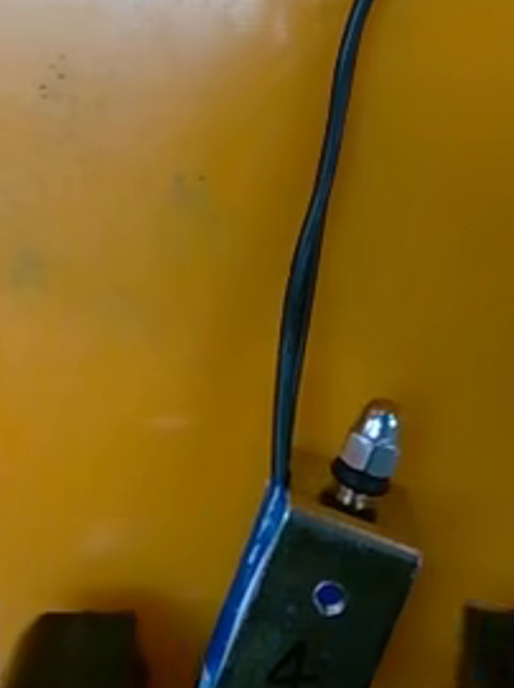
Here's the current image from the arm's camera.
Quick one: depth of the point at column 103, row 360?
10.6 cm
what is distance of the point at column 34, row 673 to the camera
10.0 cm
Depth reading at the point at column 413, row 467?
10.7 cm
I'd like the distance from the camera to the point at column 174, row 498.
10.9 cm
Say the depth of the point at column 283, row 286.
10.3 cm
